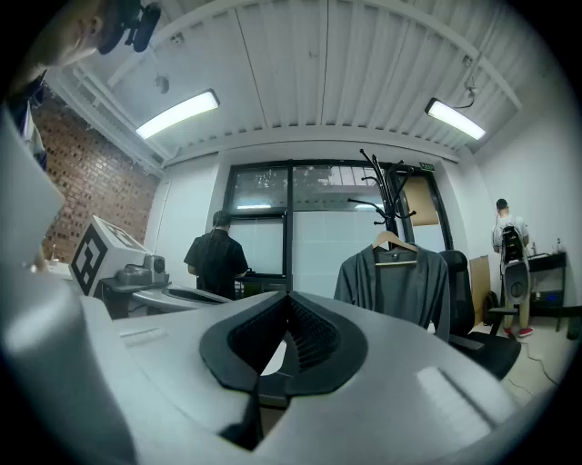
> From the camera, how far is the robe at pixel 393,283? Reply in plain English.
Maybe 0.47 meters.
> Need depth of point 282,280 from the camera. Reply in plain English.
Somewhere near 1.64 meters.
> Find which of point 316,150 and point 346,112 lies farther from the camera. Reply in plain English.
Looks like point 316,150.
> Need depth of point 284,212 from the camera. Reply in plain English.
About 1.85 meters from the camera.
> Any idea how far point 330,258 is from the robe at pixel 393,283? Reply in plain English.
Somewhere around 1.28 meters.
